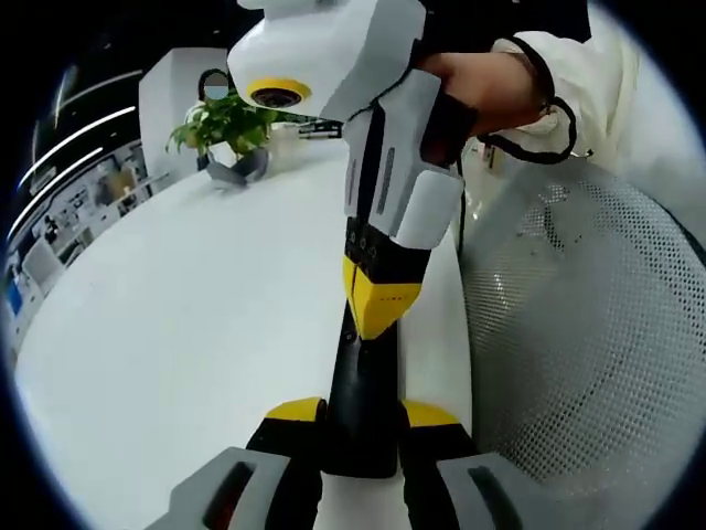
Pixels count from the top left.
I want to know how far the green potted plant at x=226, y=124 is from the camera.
16.6in.
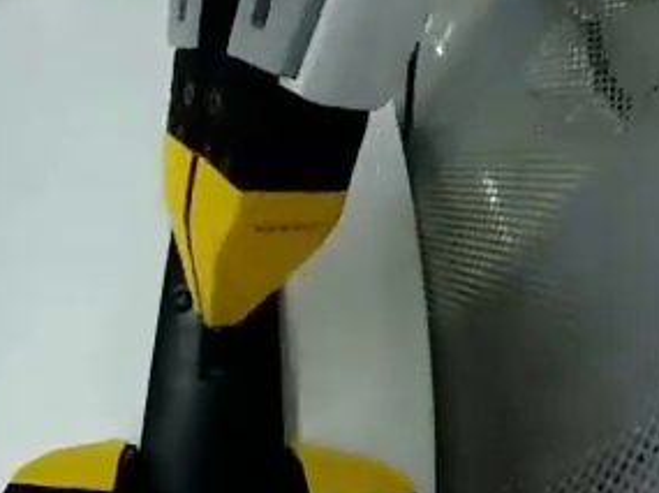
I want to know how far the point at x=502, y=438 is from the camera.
5.8in.
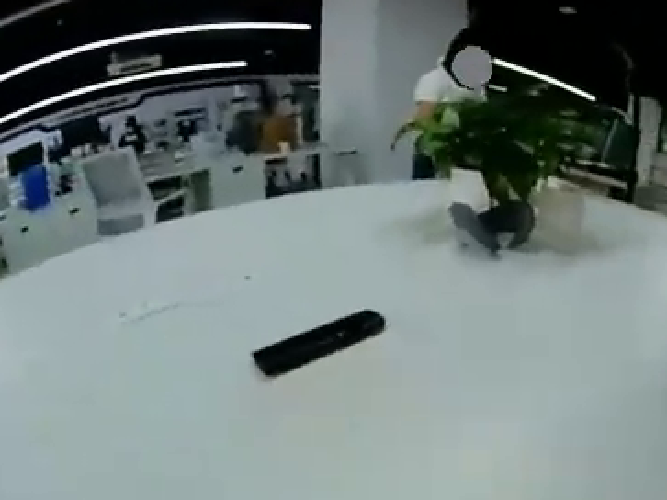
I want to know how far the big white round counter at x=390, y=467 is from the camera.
9.7in.
